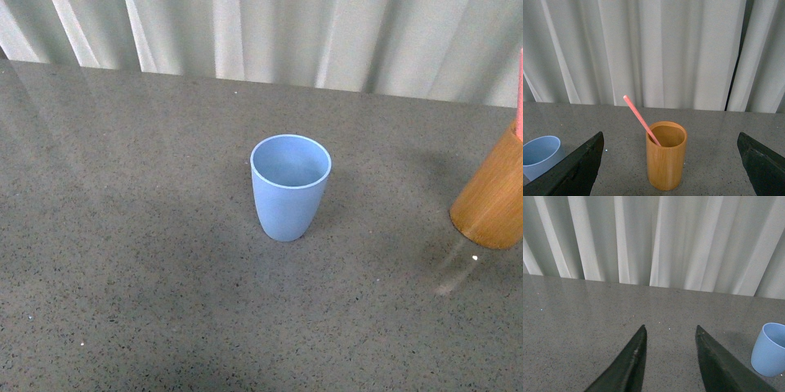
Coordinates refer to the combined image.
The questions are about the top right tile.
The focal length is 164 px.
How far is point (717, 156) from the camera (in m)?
0.434
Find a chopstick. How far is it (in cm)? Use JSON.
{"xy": [642, 120], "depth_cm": 31.0}
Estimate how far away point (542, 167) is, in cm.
30.4
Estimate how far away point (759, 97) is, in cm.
60.2
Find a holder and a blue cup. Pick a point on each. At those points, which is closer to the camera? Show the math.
Holder: at (666, 167), depth ≈ 31.5 cm
Blue cup: at (539, 156), depth ≈ 36.3 cm
Comparison: 31.5 < 36.3
Closer: holder
